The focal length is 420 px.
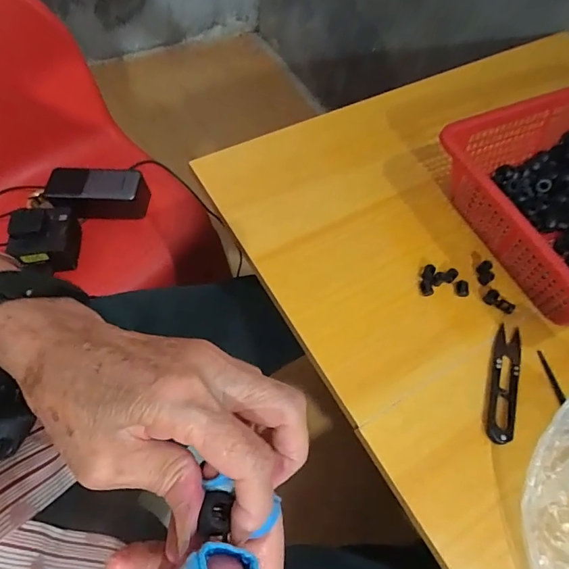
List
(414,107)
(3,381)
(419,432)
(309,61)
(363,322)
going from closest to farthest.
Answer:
(3,381), (419,432), (363,322), (414,107), (309,61)

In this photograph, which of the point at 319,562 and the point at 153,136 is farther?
the point at 153,136

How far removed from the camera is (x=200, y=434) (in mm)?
162

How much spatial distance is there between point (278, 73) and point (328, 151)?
0.962 m

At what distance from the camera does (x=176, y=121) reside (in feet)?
4.110

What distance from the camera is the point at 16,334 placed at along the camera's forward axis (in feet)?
0.614

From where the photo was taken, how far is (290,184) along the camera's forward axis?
1.395 ft

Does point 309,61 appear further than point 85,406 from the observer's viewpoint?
Yes

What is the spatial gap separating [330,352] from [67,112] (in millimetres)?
555

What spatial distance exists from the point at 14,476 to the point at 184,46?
1318 millimetres

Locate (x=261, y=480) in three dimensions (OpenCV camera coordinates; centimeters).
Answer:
(-0.9, 7.7, 16.4)

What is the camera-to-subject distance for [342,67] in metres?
1.109

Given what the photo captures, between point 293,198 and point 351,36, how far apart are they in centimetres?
84.3

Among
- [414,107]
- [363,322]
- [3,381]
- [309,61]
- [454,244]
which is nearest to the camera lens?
[3,381]

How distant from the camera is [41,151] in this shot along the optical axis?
2.047ft

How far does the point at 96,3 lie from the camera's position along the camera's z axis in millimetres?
1058

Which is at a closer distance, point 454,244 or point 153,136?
point 454,244

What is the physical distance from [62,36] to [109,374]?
565 millimetres

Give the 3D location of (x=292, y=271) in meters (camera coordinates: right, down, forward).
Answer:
(0.007, -0.011, 0.376)

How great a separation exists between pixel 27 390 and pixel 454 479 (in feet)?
0.924

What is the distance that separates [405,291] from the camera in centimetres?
37.5

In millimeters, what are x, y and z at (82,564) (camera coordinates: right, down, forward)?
(-125, 174, 258)

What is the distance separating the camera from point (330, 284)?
37.3 centimetres
